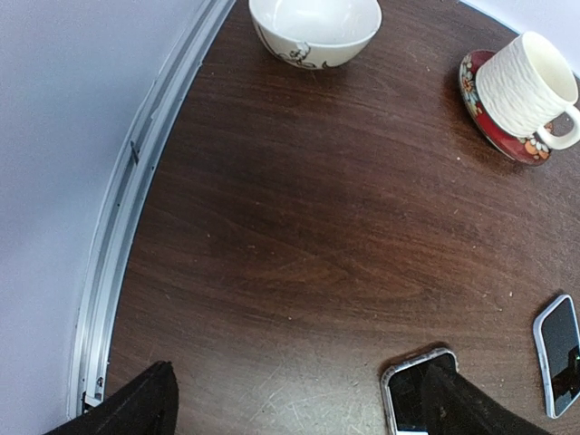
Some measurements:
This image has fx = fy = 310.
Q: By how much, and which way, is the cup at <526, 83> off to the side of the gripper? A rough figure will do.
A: 9 inches right
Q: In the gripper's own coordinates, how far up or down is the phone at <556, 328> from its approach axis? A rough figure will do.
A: 5 inches down
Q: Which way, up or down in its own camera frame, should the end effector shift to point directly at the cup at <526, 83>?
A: Up
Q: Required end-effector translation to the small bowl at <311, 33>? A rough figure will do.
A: 0 inches right, 6 inches up and 10 inches forward
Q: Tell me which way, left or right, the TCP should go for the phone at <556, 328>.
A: Right
